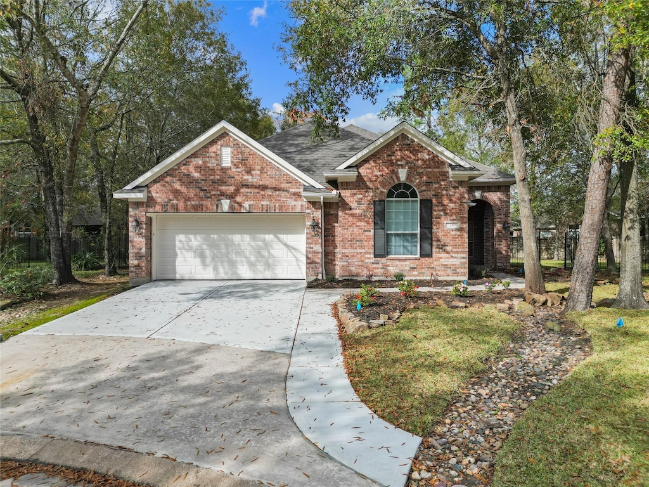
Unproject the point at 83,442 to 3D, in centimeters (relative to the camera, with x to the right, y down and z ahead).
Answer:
(-207, 171, 315)

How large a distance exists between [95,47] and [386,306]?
11.7 metres

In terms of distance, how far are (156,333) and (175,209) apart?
612 centimetres

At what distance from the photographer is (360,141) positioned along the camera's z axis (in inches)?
605

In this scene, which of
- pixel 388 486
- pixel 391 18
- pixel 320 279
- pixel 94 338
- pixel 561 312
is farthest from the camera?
pixel 320 279

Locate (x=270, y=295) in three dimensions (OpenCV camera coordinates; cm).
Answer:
(-142, 137, 964)

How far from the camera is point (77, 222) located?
24016 millimetres

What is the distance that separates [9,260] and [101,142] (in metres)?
8.74

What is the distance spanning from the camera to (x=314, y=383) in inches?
171

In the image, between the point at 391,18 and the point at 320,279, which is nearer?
the point at 391,18

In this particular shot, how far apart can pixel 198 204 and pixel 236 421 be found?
30.0ft

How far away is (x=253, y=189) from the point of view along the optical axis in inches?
457

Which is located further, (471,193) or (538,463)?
(471,193)

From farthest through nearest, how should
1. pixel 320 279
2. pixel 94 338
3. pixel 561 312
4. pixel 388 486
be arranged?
1. pixel 320 279
2. pixel 561 312
3. pixel 94 338
4. pixel 388 486

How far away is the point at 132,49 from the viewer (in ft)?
40.3

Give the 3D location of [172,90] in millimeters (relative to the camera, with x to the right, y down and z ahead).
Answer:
(-7118, -7148, 17219)

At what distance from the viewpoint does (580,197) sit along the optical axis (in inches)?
688

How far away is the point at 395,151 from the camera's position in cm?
1150

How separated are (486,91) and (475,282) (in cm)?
579

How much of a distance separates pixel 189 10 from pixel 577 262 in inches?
748

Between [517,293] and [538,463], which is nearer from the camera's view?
[538,463]

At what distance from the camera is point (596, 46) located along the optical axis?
10320 millimetres

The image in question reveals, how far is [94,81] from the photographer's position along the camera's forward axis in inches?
453
